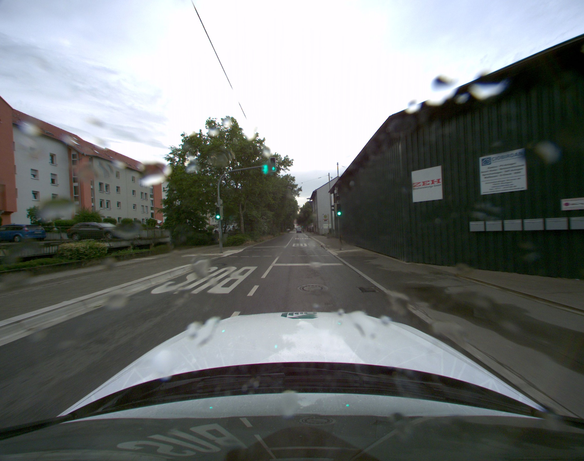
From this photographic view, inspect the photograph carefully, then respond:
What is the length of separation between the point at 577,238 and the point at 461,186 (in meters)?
2.98

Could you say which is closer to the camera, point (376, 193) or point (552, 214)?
point (552, 214)

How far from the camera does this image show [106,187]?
36322 mm

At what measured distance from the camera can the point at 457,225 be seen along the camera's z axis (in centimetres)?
765

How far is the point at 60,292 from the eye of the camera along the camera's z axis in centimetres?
544

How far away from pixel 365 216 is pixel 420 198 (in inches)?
222

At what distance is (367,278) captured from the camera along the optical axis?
665 cm

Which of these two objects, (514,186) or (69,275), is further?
(69,275)

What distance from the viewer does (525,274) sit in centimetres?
634

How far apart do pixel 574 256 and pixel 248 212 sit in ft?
79.6

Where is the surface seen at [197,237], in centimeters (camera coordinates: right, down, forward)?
(-1204, 95, 2654)

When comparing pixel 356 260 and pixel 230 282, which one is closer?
pixel 230 282

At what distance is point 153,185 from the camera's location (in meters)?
47.2

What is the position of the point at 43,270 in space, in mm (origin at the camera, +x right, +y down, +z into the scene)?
(-11265, 1817, 9742)

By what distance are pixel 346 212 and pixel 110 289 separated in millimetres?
16840

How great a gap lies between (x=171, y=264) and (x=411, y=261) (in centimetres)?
1043

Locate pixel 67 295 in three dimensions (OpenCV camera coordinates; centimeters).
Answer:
(-531, 152, 508)

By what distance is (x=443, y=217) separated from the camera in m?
7.90

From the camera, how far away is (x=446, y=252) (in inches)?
311

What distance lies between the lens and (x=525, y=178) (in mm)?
6400

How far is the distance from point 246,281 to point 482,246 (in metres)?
7.70

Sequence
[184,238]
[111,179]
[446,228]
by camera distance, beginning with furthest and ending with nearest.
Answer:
1. [111,179]
2. [184,238]
3. [446,228]

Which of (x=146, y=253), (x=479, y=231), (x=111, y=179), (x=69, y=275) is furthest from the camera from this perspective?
(x=111, y=179)
